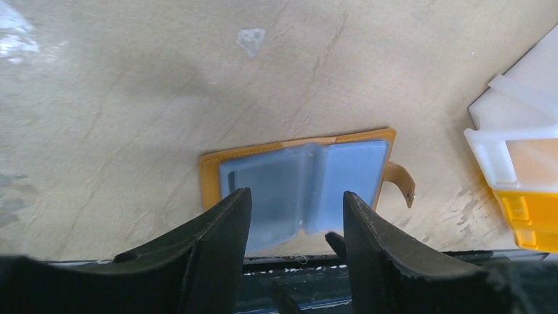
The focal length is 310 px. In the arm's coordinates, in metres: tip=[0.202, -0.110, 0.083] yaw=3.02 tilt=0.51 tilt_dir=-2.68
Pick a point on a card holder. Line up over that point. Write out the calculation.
Card holder: pixel (298, 174)
Going straight down, the gripper lands at: (250, 123)
Offset right in the image: about 0.031 m
Offset up in the image: about -0.049 m
Image right, in the arm's axes = (cos(yaw), sin(yaw)) = (cos(3.02), sin(3.02)) = (-0.993, 0.121)
Image up, in the arm's axes = (-sin(yaw), cos(yaw)) = (-0.121, -0.993)
Move = offset right * image right + offset up * image up = 0.031 * (-0.993, 0.121) + (-0.049) * (-0.121, -0.993) = (-0.025, 0.052) m
Target = tip + move = (0.202, -0.110) + (-0.025, 0.052) = (0.177, -0.058) m
Length of the move = sqrt((-0.025)^2 + 0.052^2) = 0.058 m
Lined up before moving (within 0.02 m)? 0.058 >= 0.02, so no
